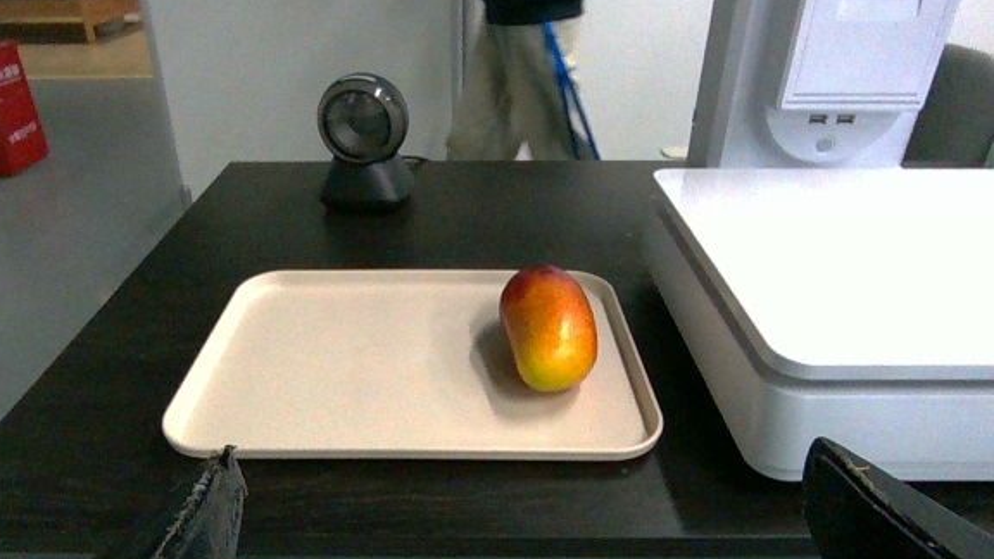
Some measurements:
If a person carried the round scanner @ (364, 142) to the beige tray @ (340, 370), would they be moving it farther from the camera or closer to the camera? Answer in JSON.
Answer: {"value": "closer"}
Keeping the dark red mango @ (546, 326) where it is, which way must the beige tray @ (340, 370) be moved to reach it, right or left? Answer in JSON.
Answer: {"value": "right"}
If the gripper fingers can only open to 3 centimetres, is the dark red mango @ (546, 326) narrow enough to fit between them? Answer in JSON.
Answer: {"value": false}
